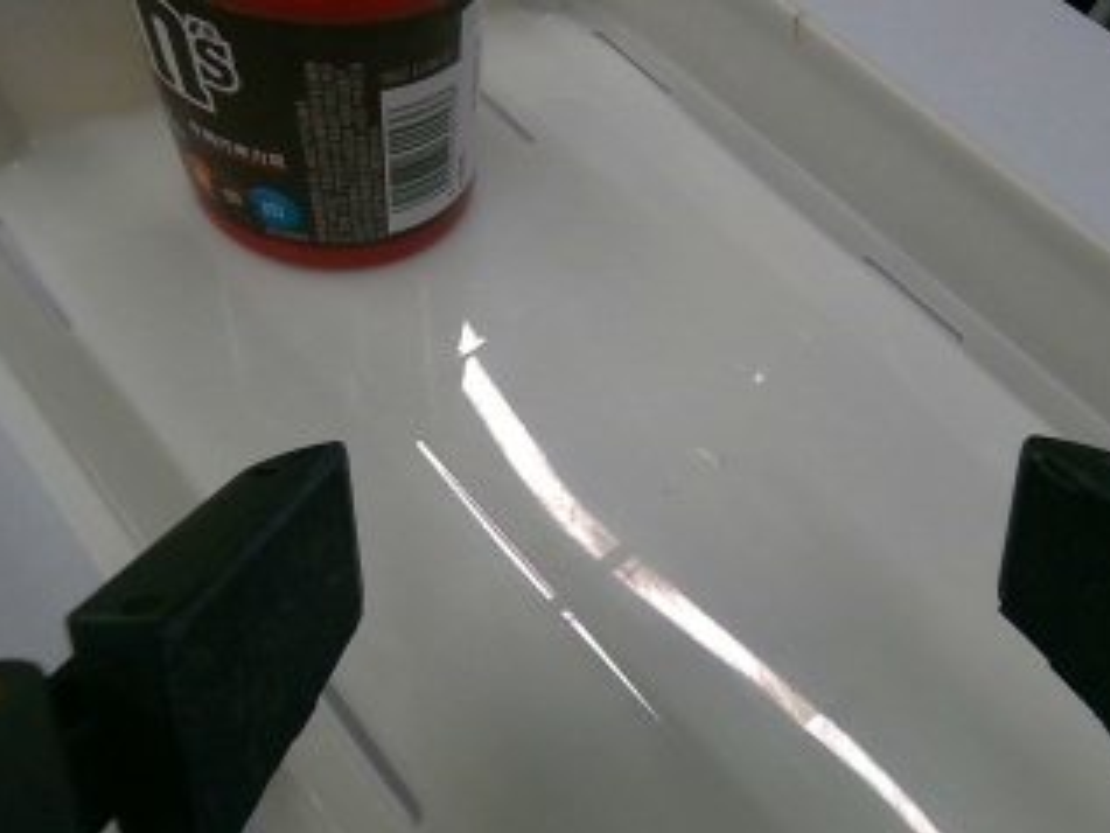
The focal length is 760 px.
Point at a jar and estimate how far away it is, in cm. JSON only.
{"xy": [316, 120], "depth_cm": 13.9}
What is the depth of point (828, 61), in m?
0.208
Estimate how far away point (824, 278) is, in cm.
21.0
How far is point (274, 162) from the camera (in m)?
0.145
